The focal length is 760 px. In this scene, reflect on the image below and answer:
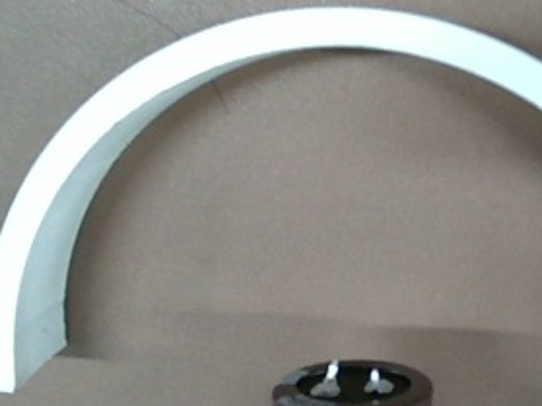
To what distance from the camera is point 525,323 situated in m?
0.17

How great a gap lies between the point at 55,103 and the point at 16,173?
0.068 feet

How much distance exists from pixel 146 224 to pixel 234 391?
4.7 centimetres

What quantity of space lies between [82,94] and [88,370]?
0.07m

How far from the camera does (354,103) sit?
16.9 centimetres

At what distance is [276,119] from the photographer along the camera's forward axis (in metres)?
0.17

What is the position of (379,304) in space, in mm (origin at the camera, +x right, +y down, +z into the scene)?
(26, 24, 178)

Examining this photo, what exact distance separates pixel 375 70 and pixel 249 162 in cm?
3.6

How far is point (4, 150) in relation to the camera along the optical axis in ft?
0.64

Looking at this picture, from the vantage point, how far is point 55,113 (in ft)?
0.62

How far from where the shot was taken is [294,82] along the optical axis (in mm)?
172

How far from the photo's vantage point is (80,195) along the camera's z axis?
0.593ft

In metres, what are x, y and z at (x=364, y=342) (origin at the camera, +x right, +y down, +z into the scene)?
(0.023, 0.034, 0.181)

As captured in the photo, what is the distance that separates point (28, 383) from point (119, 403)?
0.03m

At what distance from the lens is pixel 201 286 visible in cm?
18.9

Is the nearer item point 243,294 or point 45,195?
point 45,195

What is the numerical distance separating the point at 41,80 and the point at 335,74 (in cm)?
6.9

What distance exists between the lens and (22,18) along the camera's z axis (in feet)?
0.61

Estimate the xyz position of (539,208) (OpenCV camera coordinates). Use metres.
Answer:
(0.060, 0.001, 0.163)
